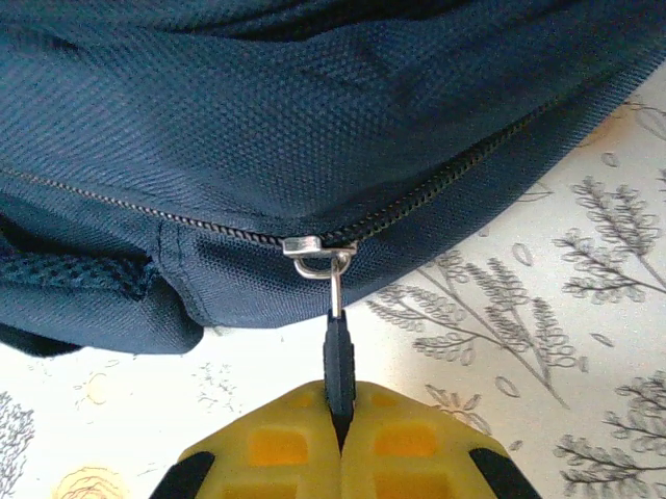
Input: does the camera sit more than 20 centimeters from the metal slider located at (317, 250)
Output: No.
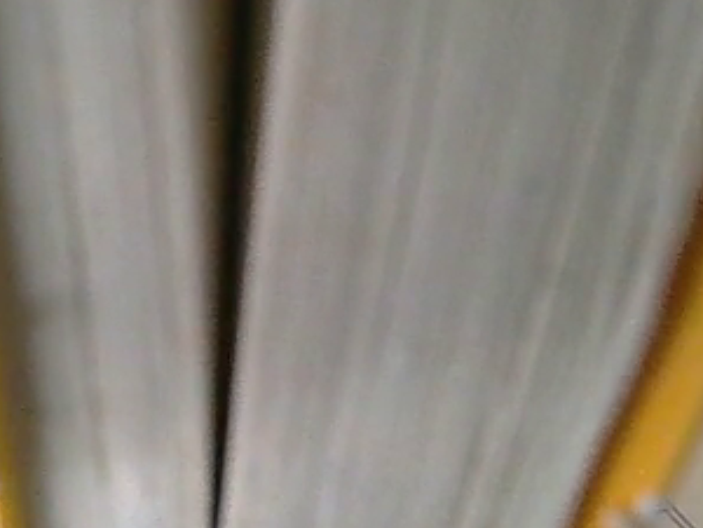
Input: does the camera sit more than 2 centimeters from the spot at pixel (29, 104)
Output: Yes.
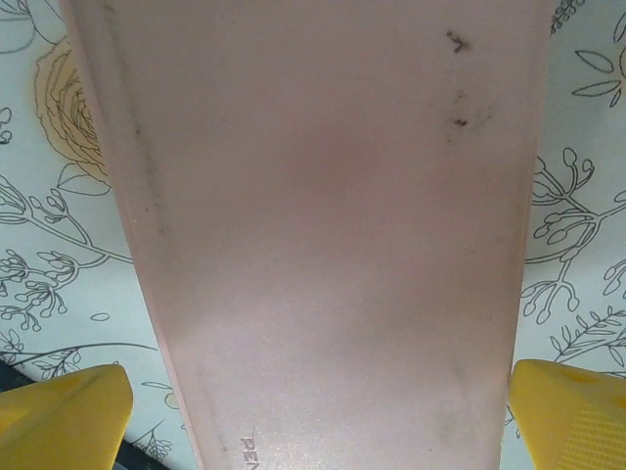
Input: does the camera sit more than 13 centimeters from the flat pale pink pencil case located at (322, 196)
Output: No.
